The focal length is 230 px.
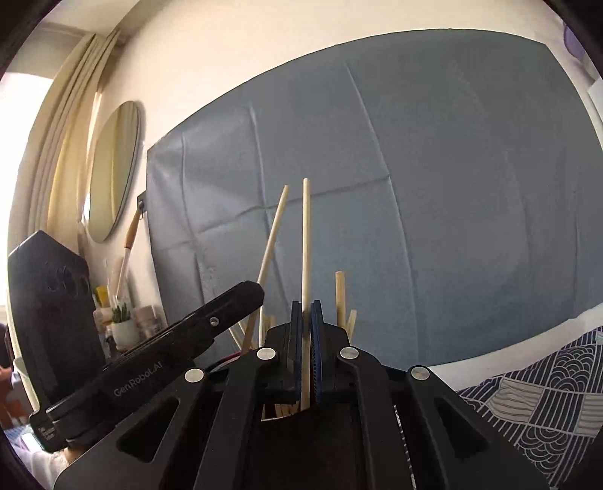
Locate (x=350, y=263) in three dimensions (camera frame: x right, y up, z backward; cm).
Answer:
(7.4, -1.9, -33.9)

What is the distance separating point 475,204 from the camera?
0.863 ft

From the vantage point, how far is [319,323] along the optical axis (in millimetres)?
103

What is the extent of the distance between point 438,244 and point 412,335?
14.2 centimetres

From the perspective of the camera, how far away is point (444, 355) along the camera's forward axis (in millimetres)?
291

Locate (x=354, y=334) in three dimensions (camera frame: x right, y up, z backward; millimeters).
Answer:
(86, -133, -343)

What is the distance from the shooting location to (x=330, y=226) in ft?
1.138

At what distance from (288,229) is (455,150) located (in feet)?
0.975

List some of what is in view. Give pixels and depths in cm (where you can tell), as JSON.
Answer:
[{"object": "small potted plant", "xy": [122, 324], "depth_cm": 44.2}, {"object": "oval mirror", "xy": [112, 170]}, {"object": "dark holder", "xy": [302, 430]}, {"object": "patterned tablecloth", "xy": [528, 396]}]

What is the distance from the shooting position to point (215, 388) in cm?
6.6

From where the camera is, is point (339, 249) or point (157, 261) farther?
point (157, 261)

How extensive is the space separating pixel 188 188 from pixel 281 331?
47.5cm

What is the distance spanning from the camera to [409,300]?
1.013ft

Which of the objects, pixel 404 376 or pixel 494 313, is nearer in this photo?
pixel 404 376

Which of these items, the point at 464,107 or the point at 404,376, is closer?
the point at 404,376

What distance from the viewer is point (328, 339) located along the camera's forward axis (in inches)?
3.59

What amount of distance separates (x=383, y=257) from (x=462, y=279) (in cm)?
12.9

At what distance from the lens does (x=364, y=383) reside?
2.53 inches
